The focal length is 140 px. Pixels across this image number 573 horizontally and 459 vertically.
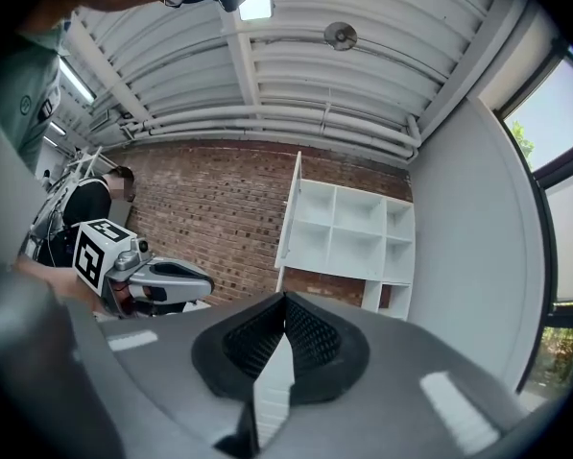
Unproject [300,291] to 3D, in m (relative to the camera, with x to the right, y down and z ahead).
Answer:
(0.124, 0.540, 1.221)

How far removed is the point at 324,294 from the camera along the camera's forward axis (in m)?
1.210

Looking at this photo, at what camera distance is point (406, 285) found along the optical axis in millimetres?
910

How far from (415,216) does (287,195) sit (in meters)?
1.434

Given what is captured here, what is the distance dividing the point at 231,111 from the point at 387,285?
7.331 ft

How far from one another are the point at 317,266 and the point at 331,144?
128.0 cm

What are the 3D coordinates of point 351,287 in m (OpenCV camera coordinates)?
(0.586, 0.530, 1.212)

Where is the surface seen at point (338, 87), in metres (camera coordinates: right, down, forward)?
(0.518, -1.401, 1.031)

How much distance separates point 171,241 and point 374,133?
2.436 m

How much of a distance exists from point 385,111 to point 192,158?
7.819ft

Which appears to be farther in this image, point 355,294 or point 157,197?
point 157,197

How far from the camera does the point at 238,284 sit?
4.133 feet

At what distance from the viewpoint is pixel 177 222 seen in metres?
1.390

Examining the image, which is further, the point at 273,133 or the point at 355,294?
the point at 273,133

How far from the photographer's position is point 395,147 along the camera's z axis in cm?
116.8

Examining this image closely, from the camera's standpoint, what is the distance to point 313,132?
4.155ft

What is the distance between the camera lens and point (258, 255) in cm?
130.9

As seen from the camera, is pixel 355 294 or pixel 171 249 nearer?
pixel 355 294

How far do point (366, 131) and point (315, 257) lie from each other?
1.359 m

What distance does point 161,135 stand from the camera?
1.433 m

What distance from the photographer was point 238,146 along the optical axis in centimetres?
155.6
